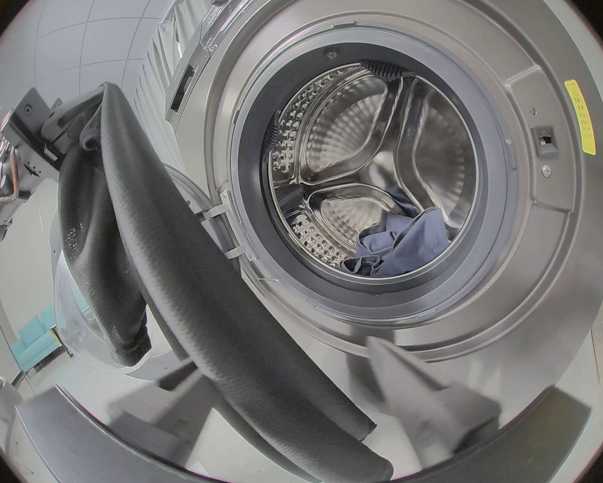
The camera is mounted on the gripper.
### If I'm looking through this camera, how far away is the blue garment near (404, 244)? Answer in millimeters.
It's about 260 mm away.

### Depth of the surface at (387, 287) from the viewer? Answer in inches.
It's about 9.6 in away.

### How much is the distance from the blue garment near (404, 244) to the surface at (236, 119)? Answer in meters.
That's roughly 0.301 m.

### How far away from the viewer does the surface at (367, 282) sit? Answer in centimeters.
Approximately 27.1 cm.

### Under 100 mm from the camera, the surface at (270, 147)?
No

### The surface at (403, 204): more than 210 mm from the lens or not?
Yes

